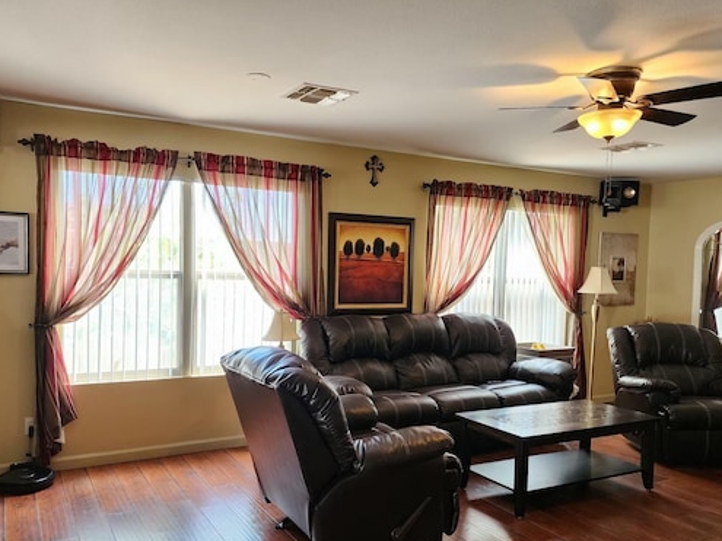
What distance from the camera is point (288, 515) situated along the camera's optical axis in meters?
3.19

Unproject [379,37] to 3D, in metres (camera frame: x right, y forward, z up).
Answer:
(0.09, 2.86, 1.06)

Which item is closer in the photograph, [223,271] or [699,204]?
[223,271]

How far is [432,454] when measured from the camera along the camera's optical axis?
9.56ft

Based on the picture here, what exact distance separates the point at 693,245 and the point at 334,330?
14.3ft

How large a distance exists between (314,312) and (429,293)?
3.97ft

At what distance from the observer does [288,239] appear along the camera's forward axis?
197 inches

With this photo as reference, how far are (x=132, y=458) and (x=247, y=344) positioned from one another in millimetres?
1206

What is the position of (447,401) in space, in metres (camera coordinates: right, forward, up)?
(0.64, 4.49, -0.97)

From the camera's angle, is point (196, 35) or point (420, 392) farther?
point (420, 392)

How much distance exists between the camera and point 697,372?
5.24 m

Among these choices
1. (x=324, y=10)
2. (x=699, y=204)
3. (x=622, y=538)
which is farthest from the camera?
(x=699, y=204)

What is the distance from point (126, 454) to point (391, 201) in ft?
9.95

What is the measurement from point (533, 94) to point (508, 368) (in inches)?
102

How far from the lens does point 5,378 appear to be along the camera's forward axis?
402 cm

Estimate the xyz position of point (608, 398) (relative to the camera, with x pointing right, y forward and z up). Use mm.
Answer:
(2821, 6937, -1464)

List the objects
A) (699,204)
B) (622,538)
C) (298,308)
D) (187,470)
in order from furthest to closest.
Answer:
(699,204) → (298,308) → (187,470) → (622,538)

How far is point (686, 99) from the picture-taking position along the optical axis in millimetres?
2957

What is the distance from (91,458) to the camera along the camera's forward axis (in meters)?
4.26

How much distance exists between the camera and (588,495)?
395 centimetres

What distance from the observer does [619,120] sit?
328 cm

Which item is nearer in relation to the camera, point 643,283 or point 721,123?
point 721,123

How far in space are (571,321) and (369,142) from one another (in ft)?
10.2
